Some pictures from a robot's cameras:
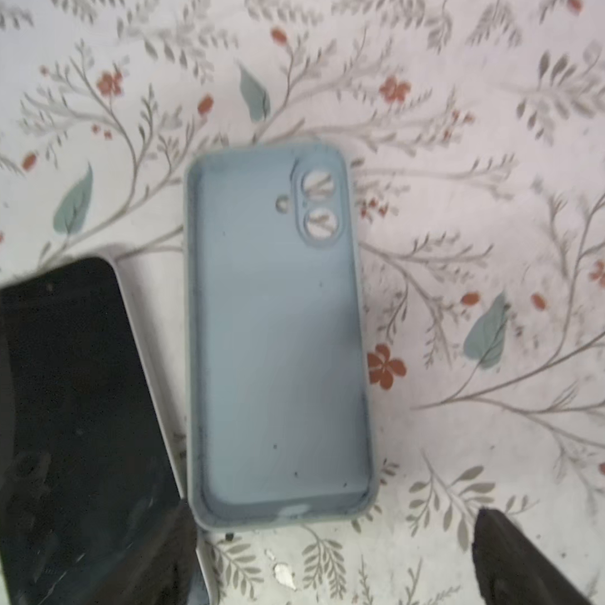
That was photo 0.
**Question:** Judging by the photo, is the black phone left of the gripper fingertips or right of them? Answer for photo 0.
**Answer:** left

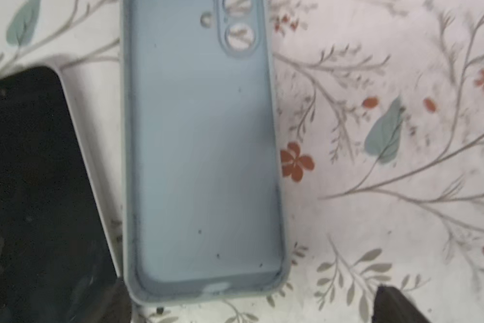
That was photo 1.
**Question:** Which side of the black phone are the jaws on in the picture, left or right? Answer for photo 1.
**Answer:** right

